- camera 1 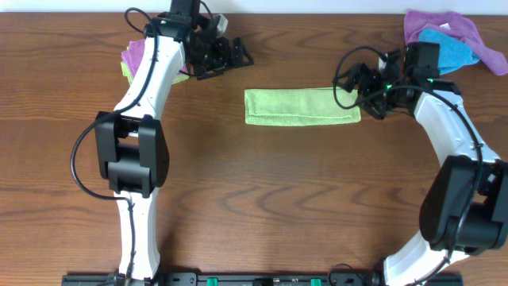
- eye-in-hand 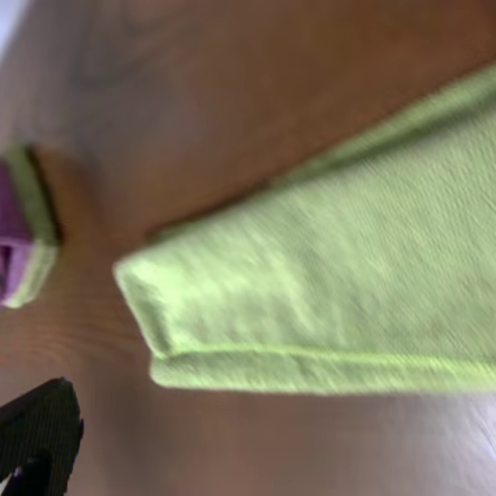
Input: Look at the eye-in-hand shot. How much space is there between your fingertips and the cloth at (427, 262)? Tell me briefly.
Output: 9.5 cm.
